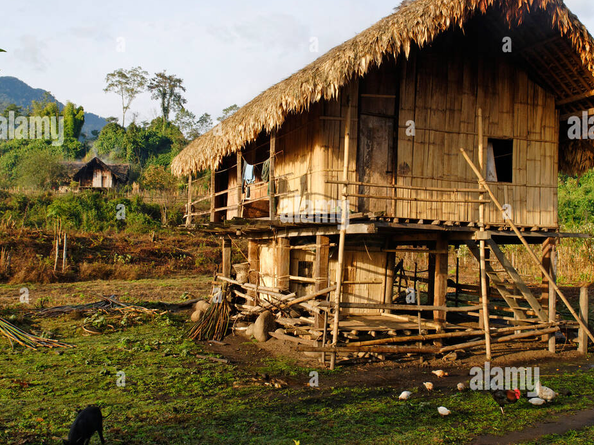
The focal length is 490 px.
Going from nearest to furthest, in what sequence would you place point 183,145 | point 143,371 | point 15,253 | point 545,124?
1. point 143,371
2. point 545,124
3. point 15,253
4. point 183,145

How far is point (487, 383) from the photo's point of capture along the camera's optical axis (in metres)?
8.07

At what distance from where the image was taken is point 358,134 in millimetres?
10191

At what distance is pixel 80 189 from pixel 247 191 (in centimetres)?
2793

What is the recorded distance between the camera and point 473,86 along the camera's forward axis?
10.8 meters

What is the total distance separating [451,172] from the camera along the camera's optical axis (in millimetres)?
10456

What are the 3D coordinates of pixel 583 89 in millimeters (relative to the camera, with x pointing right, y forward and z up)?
(6190, 10605, 2883)

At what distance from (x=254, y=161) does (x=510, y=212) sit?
24.3 feet

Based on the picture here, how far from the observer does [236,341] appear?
1186 cm

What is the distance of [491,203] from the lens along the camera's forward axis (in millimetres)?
10468

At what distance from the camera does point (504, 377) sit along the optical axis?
854cm

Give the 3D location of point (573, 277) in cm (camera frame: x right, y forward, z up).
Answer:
(1260, 2207, -251)

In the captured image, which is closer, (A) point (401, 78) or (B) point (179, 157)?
(A) point (401, 78)

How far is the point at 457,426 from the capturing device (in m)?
6.10

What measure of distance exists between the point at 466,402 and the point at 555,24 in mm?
7377

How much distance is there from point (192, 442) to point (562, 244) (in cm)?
2213

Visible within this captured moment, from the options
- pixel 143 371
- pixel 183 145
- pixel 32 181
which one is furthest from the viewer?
pixel 183 145

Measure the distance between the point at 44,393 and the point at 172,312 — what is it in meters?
7.85

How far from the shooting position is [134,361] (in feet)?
31.9

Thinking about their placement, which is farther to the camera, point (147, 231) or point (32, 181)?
point (32, 181)

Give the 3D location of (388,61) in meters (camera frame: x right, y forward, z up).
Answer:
(1.86, 10.12, 3.26)

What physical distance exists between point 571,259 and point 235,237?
1574 centimetres
